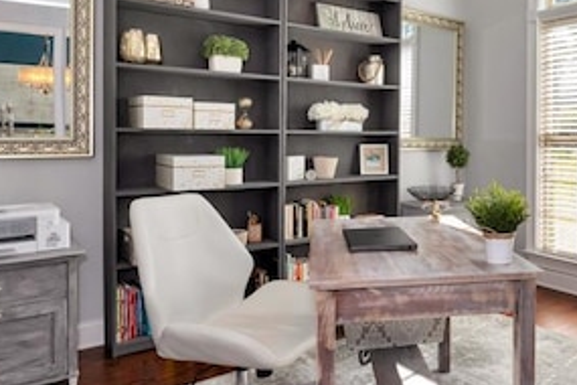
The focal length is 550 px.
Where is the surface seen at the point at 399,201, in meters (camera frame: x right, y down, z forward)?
(0.85, 0.07, 4.03)

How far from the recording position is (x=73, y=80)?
3.10m

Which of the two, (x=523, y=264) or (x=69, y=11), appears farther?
(x=69, y=11)

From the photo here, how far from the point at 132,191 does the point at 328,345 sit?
1.92 m

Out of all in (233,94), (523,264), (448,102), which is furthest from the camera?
(448,102)

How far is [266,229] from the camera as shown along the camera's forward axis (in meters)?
3.67

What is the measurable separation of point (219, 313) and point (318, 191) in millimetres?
1789

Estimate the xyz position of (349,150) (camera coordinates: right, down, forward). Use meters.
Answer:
(0.48, -0.31, 4.04)

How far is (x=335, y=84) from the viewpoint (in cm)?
364

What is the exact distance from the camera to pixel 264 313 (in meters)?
2.24

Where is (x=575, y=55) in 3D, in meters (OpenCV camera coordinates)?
(2.07, -0.98, 3.52)

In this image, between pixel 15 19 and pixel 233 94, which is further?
pixel 233 94

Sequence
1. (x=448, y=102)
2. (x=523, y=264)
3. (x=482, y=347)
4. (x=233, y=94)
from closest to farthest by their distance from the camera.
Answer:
(x=523, y=264), (x=482, y=347), (x=233, y=94), (x=448, y=102)

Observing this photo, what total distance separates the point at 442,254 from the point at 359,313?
0.39 metres

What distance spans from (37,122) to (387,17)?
2284 millimetres

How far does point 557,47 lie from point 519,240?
1541 millimetres

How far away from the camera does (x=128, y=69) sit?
3.24 meters

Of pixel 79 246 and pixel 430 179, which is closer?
pixel 79 246

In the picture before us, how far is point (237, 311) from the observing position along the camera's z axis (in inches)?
90.2

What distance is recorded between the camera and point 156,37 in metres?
3.23

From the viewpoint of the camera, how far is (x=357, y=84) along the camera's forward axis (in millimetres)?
3735

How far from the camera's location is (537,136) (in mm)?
3845

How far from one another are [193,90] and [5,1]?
979mm
